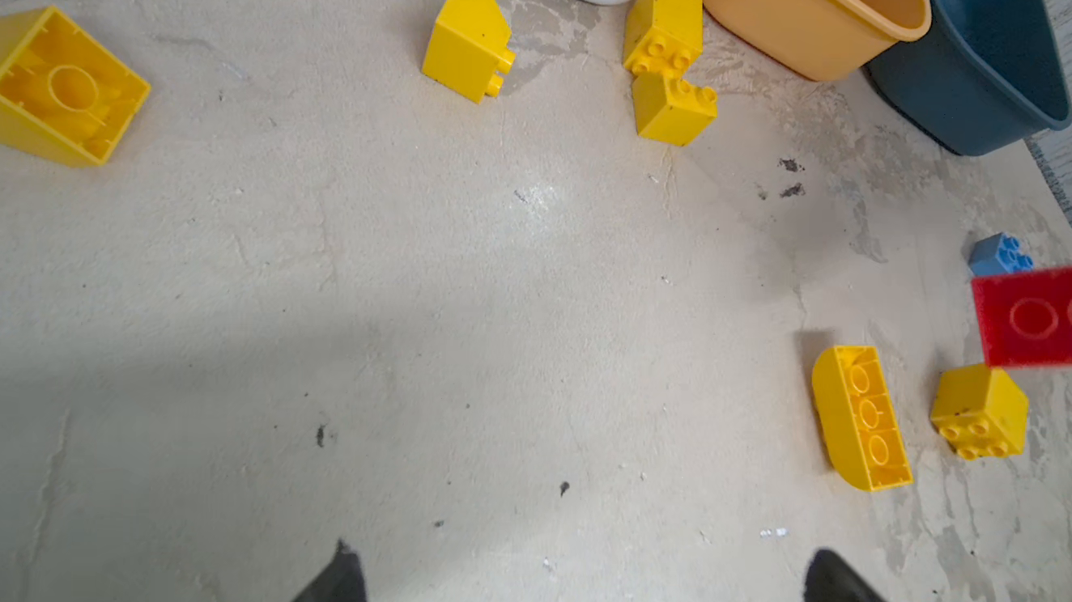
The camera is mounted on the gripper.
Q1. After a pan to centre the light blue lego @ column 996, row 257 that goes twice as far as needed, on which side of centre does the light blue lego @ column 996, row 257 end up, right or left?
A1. left

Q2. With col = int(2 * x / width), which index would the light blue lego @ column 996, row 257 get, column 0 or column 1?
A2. column 1

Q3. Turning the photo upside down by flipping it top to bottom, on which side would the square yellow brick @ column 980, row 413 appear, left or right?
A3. right

